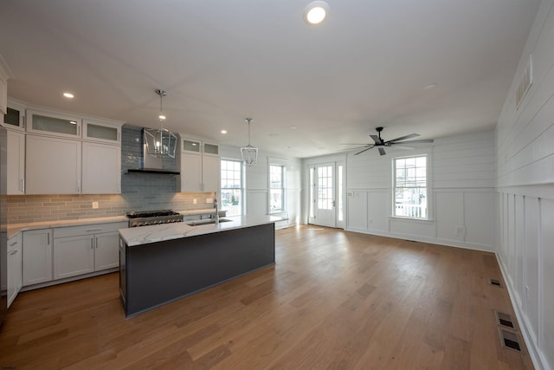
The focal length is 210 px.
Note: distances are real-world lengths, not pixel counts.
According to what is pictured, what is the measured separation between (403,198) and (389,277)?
10.8 feet

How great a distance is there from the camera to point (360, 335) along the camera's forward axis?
83.7 inches

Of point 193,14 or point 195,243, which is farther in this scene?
point 195,243

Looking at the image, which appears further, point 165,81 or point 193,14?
point 165,81

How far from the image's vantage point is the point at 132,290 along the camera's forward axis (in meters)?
2.45

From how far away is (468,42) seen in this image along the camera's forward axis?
1859mm

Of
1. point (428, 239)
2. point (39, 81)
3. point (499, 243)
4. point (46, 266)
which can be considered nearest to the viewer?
point (39, 81)

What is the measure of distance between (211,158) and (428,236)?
232 inches

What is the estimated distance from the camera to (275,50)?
197 centimetres

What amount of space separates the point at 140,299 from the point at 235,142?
4.08 meters

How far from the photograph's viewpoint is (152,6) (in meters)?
1.49

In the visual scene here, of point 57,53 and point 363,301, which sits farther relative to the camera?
point 363,301

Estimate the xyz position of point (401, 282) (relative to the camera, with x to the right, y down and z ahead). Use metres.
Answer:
(1.90, 1.49, 3.27)

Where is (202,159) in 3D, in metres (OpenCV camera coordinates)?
(-1.78, -0.61, 5.16)

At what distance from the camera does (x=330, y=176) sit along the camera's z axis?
7742 mm

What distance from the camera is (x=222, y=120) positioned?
12.7ft

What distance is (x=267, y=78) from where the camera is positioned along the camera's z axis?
245 cm

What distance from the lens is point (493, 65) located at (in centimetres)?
221

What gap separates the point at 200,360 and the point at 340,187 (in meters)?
6.47

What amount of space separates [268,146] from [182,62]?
4234mm

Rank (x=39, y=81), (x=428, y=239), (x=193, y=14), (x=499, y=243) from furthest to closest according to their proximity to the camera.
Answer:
(x=428, y=239)
(x=499, y=243)
(x=39, y=81)
(x=193, y=14)

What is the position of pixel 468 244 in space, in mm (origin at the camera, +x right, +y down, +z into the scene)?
(4449, 1386, 4961)

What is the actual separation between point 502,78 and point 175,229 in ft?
14.4
